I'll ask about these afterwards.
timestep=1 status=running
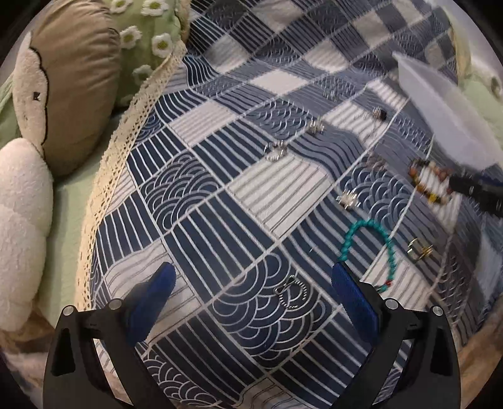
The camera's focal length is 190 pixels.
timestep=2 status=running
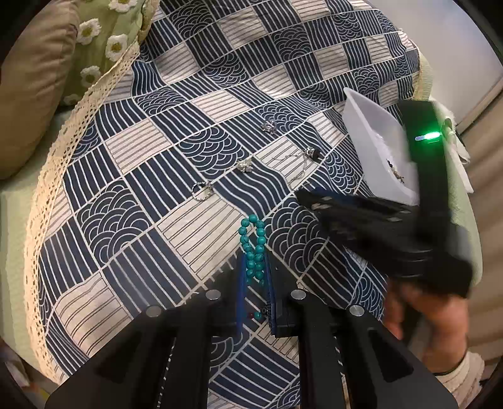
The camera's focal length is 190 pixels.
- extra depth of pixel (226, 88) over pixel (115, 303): 179 mm
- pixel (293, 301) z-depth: 74 mm
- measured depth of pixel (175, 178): 201 mm
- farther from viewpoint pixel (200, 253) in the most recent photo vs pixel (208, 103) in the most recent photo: pixel (208, 103) in the most recent photo
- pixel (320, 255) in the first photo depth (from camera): 142 mm
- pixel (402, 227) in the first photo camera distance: 141 mm
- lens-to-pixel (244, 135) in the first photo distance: 207 mm
